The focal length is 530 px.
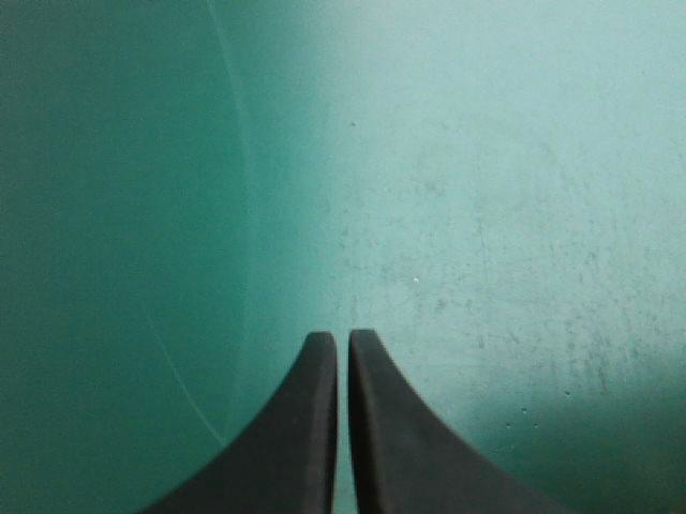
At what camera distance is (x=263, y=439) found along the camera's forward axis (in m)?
0.07

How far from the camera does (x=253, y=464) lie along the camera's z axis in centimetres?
6.9

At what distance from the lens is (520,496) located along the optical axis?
2.37 inches

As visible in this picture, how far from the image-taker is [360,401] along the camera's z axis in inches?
3.56

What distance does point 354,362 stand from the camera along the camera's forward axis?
0.329 feet

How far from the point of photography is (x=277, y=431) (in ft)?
0.25

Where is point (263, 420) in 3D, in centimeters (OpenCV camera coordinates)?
(-1.1, 2.9, 8.1)

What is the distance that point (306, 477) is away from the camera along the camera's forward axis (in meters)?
0.07

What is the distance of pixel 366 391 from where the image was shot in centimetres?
9.0

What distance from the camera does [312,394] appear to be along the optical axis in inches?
3.47
